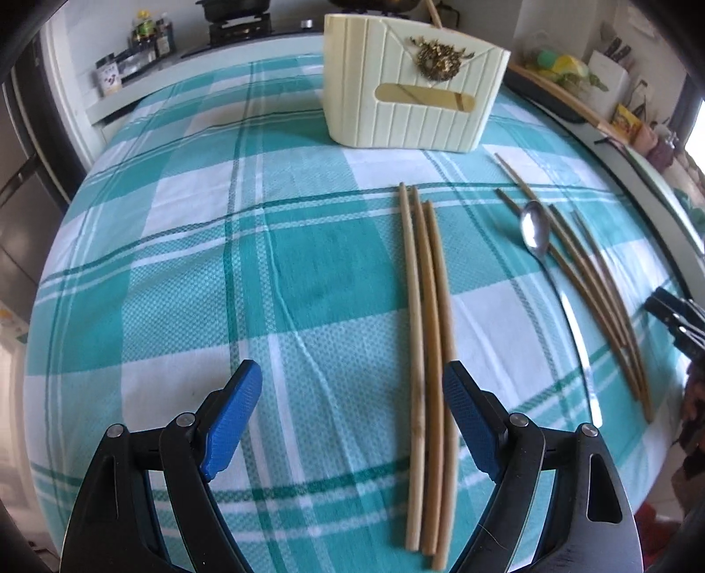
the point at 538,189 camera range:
22.9cm.
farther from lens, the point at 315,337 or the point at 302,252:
The point at 302,252.
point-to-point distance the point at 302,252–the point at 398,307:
6.7cm.
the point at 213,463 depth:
6.0cm.
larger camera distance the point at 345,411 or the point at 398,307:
The point at 398,307.
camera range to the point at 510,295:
15.8cm.
